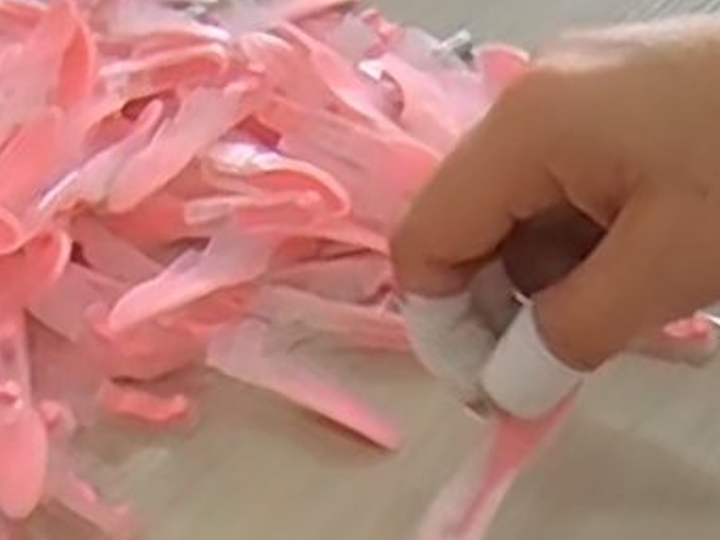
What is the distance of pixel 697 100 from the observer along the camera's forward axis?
0.809ft

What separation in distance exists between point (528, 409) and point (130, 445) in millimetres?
116

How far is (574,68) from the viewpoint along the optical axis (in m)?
0.257

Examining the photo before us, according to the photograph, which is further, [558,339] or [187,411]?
[187,411]

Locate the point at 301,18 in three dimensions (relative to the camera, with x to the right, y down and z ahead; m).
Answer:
(-0.020, -0.088, 0.472)

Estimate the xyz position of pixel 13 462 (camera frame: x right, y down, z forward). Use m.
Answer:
(-0.082, 0.046, 0.318)

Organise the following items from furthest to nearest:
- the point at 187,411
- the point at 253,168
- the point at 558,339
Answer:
the point at 253,168, the point at 187,411, the point at 558,339

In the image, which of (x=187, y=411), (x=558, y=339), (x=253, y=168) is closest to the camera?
(x=558, y=339)

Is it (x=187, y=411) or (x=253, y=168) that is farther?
(x=253, y=168)

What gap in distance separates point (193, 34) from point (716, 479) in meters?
0.226

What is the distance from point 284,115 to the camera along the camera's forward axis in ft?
1.386

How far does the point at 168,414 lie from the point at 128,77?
13.5cm

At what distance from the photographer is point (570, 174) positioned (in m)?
0.258

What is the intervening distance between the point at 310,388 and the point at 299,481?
2.5 centimetres

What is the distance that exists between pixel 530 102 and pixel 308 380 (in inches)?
4.58

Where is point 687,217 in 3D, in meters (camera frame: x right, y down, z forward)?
(0.061, -0.010, 0.248)

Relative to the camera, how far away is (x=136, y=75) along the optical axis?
0.439 m

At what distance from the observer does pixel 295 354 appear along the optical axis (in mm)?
357

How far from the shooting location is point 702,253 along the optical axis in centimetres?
25.0

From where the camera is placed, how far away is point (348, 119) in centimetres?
40.2

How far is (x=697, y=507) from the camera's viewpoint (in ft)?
1.063

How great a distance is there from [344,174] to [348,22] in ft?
0.311
